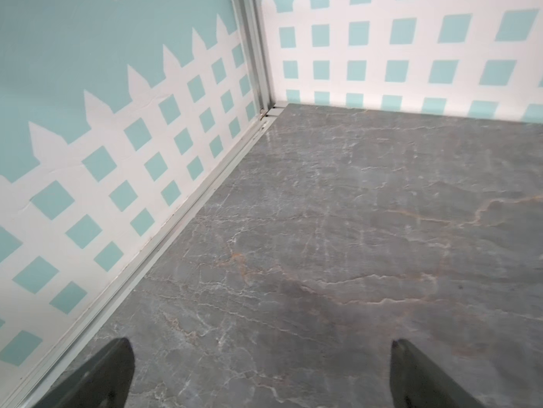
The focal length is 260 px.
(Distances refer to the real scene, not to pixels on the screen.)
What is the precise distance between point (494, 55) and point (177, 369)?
19.42 inches

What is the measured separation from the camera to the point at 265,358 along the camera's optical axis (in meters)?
0.210

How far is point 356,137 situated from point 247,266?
0.238 meters

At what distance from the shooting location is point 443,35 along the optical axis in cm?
35.8

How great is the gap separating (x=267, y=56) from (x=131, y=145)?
0.993 ft

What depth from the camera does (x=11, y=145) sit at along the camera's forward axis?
228 millimetres

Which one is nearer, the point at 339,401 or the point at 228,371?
the point at 339,401

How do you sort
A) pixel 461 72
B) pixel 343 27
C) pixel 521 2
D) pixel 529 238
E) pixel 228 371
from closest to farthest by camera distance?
pixel 228 371, pixel 529 238, pixel 521 2, pixel 461 72, pixel 343 27

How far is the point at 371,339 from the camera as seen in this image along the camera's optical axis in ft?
0.681

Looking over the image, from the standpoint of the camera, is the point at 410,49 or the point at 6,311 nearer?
the point at 6,311

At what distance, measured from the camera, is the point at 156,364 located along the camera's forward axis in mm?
221

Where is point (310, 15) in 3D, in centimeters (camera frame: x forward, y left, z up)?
(41.7, -6.1, 27.8)

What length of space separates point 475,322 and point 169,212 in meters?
0.386

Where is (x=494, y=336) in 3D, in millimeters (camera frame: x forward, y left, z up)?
(197, -162, -90)

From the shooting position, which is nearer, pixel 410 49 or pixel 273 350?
pixel 273 350

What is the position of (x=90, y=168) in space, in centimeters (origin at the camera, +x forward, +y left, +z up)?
(29.2, 21.1, 3.9)

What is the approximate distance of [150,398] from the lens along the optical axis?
0.204 metres

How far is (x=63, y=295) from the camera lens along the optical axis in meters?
0.296

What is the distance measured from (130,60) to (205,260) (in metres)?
0.240

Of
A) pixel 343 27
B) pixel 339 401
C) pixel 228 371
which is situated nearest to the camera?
pixel 339 401

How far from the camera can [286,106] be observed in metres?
0.483

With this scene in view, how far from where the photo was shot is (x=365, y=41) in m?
0.405

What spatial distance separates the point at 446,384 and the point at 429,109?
0.443 m
